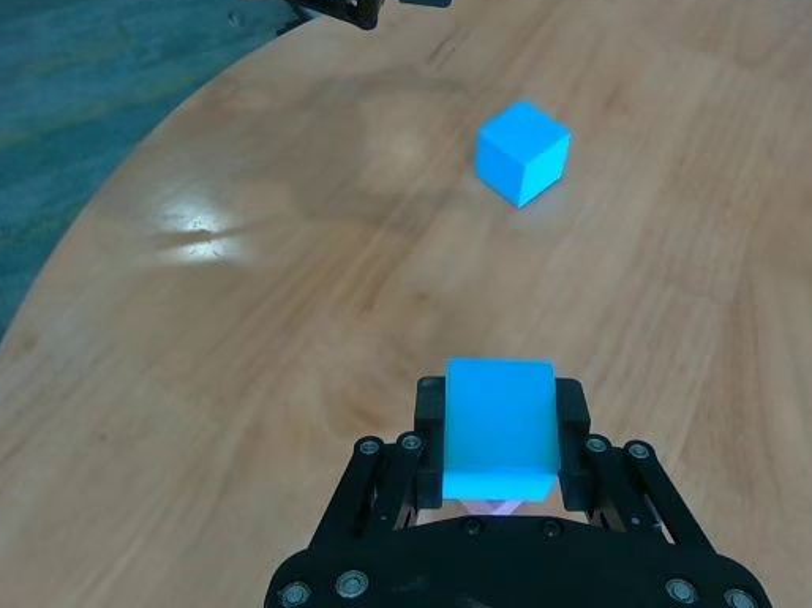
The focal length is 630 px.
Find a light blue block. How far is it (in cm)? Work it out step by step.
Pixel: (523, 146)
Edge pixels: (489, 185), (554, 120)
Span in the image = sqrt((554 - 489)^2 + (185 - 120)^2) = 92 px
Real span ≈ 4.2 cm
Depth = focal length * real span / span in the image = 630 * 4.2 / 92 = 28.8 cm
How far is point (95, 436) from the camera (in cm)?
22.5
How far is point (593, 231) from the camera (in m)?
0.29
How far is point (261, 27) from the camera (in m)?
1.52
